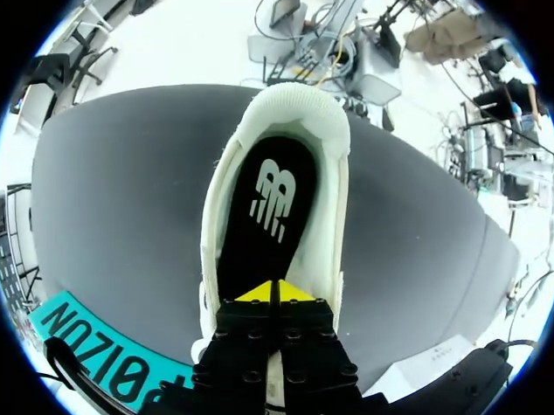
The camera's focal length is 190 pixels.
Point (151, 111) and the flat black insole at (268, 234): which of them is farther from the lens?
point (151, 111)
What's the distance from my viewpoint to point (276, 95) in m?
0.076
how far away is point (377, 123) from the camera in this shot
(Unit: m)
0.826
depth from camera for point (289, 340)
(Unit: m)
0.060
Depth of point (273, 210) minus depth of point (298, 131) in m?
0.034
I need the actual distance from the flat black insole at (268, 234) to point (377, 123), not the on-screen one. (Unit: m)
1.005
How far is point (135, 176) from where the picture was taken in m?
0.165
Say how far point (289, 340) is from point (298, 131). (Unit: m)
0.105
